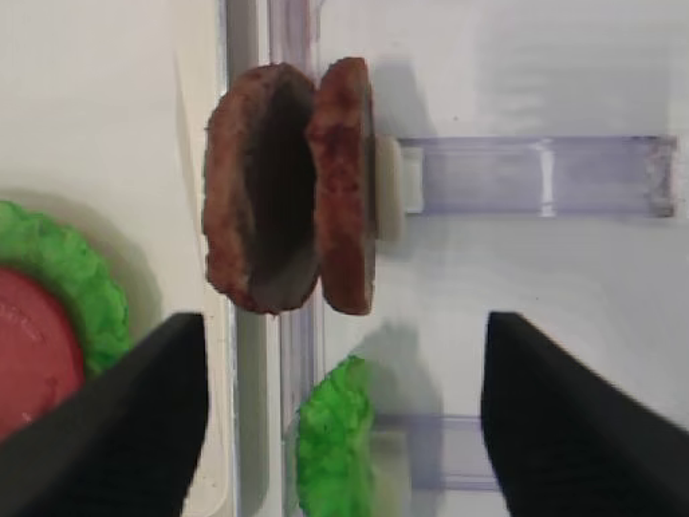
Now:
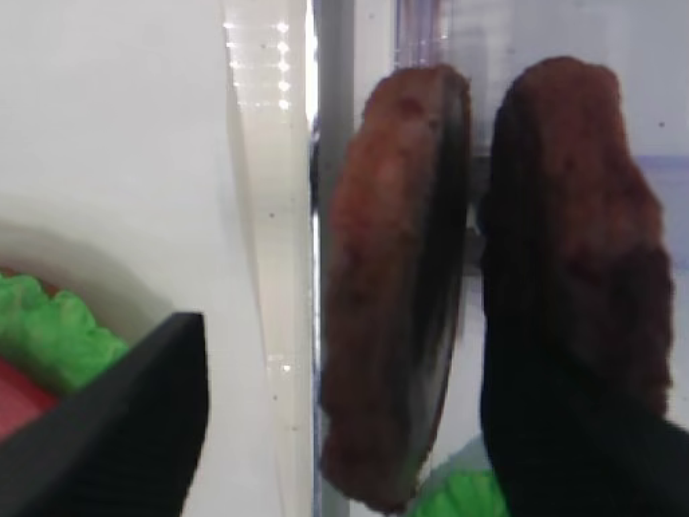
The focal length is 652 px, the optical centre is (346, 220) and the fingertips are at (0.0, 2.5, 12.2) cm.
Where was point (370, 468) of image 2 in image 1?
[227, 264]
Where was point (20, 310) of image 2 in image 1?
[38, 236]
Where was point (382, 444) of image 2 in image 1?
[233, 248]
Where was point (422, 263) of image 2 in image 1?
[255, 153]
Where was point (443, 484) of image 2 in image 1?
[329, 375]
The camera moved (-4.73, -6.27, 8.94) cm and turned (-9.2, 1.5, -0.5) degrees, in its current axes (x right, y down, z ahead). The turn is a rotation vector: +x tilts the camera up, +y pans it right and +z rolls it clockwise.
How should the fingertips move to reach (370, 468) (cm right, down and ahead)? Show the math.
In image 1: (227, 264)
Lens distortion: small
With the camera's turn undone = (227, 264) rotated by (9.2, -1.5, 0.5) degrees = (209, 158)
Parallax in y = 158 - 468 = -310 px
Pixels from centre = 158 - 220 = -62 px
Depth = (focal length * move down - pixels from centre * move ahead) / parallax = (652 * (-6.27) - (-62) * 8.94) / (-310) = (-4088.04 - (-554.28)) / (-310) = -3533.76 / (-310) = 11.4 cm
Right of the camera = (x - centre x) * depth / focal length = (370 - 346) * 11.4 / 652 = 0.4 cm
Down from the camera = (y - centre y) * depth / focal length = (468 - 220) * 11.4 / 652 = 4.3 cm
Offset = (right, down, depth) - fingertips = (0.4, 4.3, 11.4) - (0.0, 2.5, 12.2) = (0.4, 1.8, -0.8) cm
If I closed now, would that point be between the fingertips? maybe
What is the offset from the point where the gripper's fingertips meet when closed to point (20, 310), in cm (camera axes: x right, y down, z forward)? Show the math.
In image 1: (38, 236)
Lens distortion: small
With the camera's turn undone = (38, 236) rotated by (9.2, -1.5, 0.5) degrees = (14, 127)
Parallax in y = 127 - 310 = -183 px
Pixels from centre = 127 - 220 = -93 px
Depth = (focal length * move down - pixels from centre * move ahead) / parallax = (652 * (-6.27) - (-93) * 8.94) / (-183) = (-4088.04 - (-831.42)) / (-183) = -3256.62 / (-183) = 17.8 cm
Right of the camera = (x - centre x) * depth / focal length = (20 - 346) * 17.8 / 652 = -8.9 cm
Down from the camera = (y - centre y) * depth / focal length = (310 - 220) * 17.8 / 652 = 2.5 cm
Offset = (right, down, depth) - fingertips = (-8.9, 2.5, 17.8) - (0.0, 2.5, 12.2) = (-8.9, 0.0, 5.6) cm
If I closed now, would that point be between the fingertips? no
